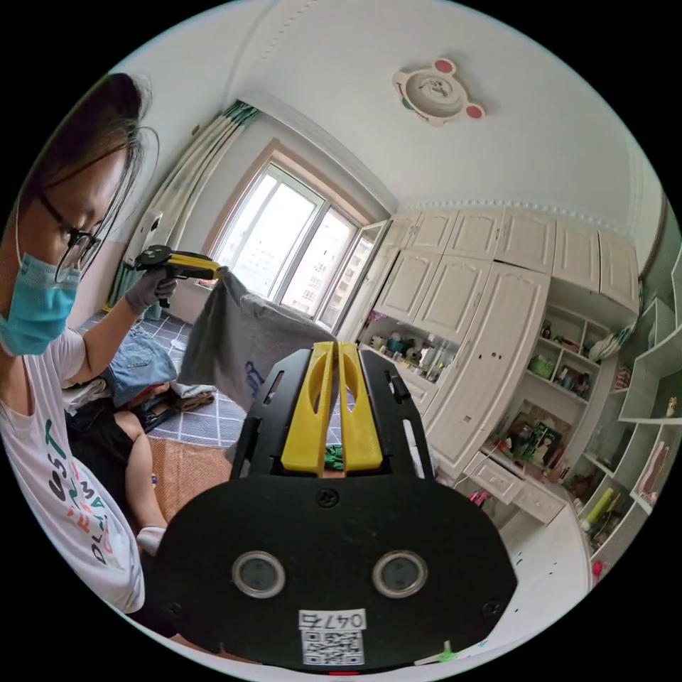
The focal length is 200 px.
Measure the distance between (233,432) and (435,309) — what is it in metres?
2.23

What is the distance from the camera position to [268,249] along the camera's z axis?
2777mm

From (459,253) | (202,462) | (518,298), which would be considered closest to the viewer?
(202,462)

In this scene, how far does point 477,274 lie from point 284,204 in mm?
2893

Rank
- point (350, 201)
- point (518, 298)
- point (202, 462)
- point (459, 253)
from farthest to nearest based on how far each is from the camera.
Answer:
point (350, 201) > point (459, 253) > point (518, 298) > point (202, 462)

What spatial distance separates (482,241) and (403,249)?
110.9cm

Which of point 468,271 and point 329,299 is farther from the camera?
point 329,299

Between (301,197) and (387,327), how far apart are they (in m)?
2.50

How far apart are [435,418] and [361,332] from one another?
1458 millimetres

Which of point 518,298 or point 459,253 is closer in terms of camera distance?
point 518,298

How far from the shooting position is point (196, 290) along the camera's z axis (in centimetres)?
219.1

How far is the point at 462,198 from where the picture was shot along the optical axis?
1.89 metres

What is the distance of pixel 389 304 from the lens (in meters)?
2.52

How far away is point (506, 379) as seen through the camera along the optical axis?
133.9 centimetres

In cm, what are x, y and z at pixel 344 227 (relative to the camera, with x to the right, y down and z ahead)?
(2.9, -210.2, 322.3)

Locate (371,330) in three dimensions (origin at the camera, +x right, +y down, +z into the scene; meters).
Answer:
(0.392, -0.188, 2.687)

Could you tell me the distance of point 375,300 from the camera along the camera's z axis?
8.781ft

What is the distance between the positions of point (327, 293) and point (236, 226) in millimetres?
1876

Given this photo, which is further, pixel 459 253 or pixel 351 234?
pixel 351 234

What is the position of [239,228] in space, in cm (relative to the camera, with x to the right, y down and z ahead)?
(-152.6, -171.8, 241.8)

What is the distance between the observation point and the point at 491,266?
64.33 inches

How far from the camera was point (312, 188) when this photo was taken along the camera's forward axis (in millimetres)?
2593

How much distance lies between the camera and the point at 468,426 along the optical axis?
1447 mm
